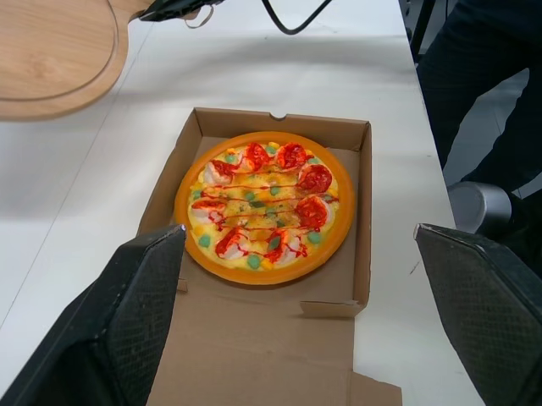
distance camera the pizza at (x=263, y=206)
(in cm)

30.2 centimeters

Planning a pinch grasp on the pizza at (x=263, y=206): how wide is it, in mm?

163 millimeters

